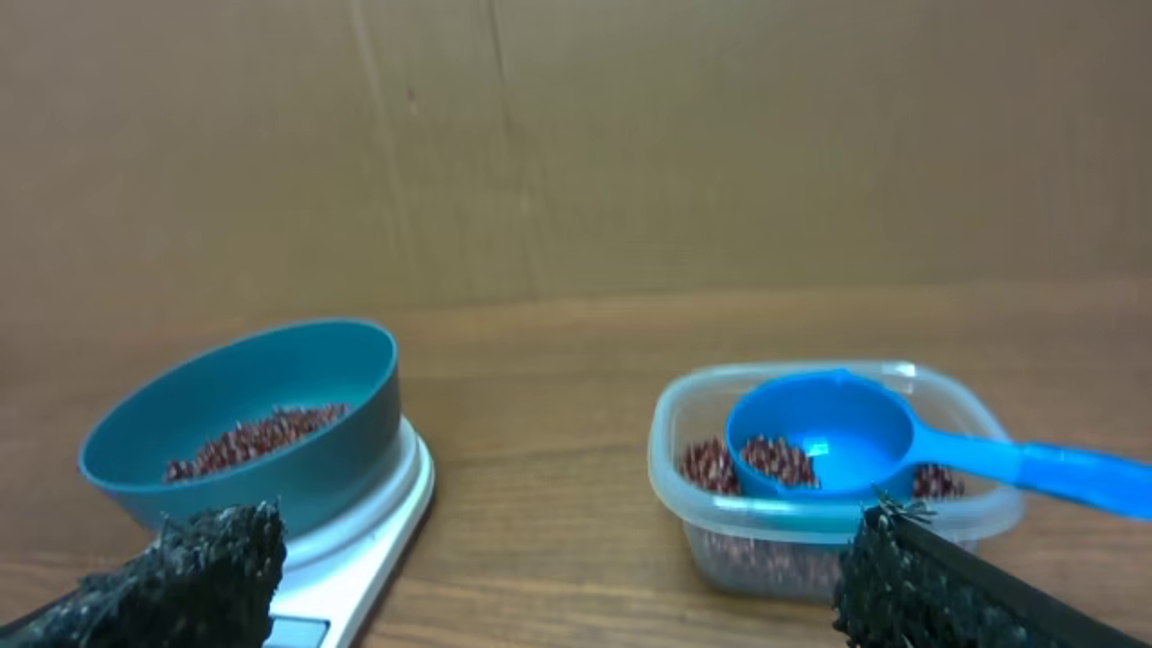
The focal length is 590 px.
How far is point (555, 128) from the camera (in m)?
0.582
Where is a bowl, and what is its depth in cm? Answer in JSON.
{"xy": [314, 362], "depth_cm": 40.9}
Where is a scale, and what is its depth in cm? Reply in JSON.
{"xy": [342, 558], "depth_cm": 31.4}
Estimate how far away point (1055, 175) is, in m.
0.522
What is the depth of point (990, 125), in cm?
51.5
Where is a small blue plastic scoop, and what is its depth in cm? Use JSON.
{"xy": [837, 414], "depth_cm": 31.7}
